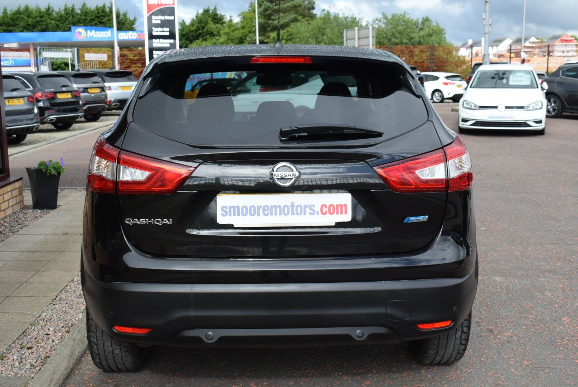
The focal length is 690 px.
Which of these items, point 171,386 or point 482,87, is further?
point 482,87

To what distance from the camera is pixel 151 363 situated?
364cm

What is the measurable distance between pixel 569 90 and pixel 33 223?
17374mm

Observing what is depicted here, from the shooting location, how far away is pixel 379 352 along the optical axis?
3791mm

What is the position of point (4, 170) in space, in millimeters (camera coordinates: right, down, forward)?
(-3173, -261, 7645)

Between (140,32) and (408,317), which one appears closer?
(408,317)

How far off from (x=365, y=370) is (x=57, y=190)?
18.3ft

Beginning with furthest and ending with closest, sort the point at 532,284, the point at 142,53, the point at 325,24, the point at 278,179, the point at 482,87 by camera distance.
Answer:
the point at 325,24 → the point at 142,53 → the point at 482,87 → the point at 532,284 → the point at 278,179

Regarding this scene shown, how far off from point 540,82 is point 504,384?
17.5m

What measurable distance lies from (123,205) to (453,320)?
1511mm

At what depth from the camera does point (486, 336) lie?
4012 mm

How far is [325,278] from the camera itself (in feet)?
9.29

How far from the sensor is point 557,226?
276 inches

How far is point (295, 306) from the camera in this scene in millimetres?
2828

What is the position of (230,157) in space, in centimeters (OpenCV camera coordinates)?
(-24, -15, 282)

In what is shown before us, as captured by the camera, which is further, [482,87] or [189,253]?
[482,87]

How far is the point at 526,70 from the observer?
1712cm

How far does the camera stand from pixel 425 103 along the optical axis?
3154 millimetres

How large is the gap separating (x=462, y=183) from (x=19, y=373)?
2.39 metres

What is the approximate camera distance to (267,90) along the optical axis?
124 inches

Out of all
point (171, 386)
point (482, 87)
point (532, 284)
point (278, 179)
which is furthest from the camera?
point (482, 87)

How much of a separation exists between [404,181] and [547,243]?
391cm

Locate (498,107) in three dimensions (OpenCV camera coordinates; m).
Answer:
(4.83, -1.98, 15.77)
